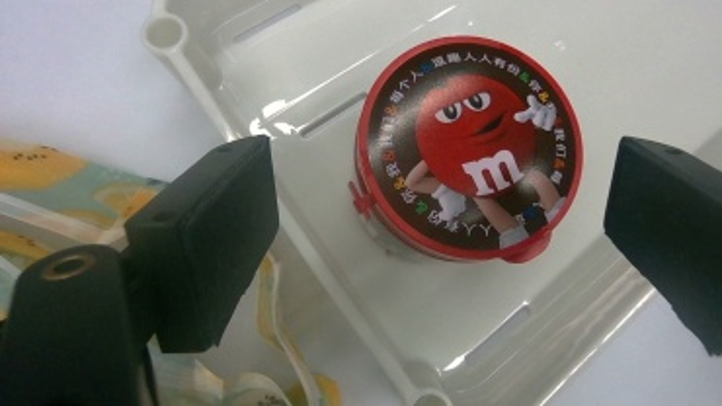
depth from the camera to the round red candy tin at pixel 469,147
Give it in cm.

11.4

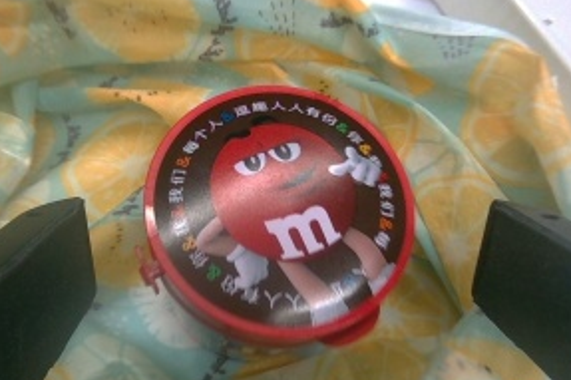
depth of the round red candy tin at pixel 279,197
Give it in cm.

10.2

